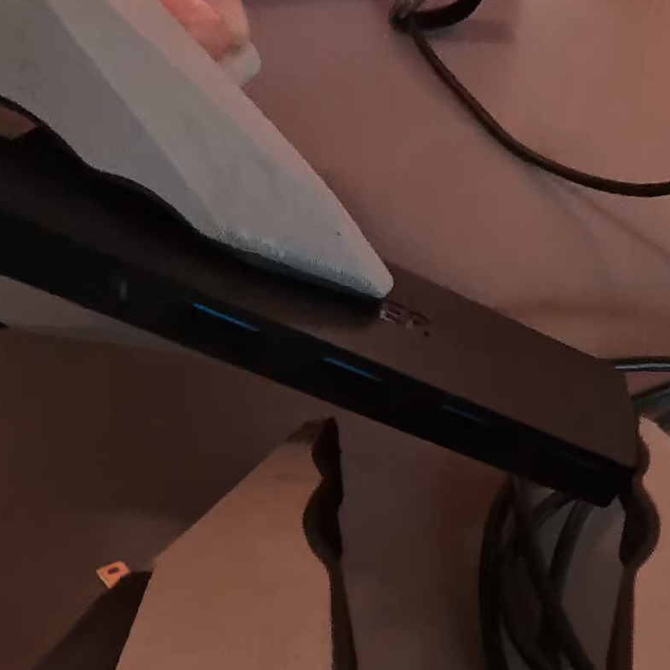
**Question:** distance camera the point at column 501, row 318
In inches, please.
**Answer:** I'd say 5.1 inches.

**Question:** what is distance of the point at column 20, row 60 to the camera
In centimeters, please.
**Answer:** Depth: 11.6 centimeters.

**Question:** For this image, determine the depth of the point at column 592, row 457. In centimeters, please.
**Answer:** That's 10.6 centimeters.

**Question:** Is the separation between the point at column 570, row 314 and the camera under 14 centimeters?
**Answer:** Nope.

